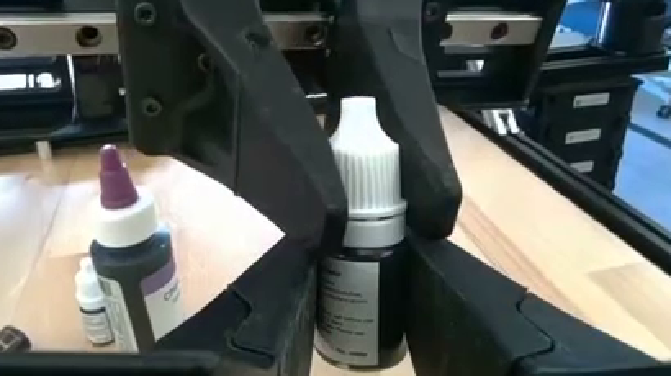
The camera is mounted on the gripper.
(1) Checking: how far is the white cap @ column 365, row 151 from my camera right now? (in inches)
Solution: 3.7 in
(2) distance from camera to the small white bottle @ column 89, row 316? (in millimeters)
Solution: 269 mm
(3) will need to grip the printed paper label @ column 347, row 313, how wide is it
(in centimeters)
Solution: 1.0 cm
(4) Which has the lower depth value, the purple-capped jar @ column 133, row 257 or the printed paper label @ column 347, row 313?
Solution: The printed paper label
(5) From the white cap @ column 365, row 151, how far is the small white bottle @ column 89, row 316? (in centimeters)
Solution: 22.6 cm
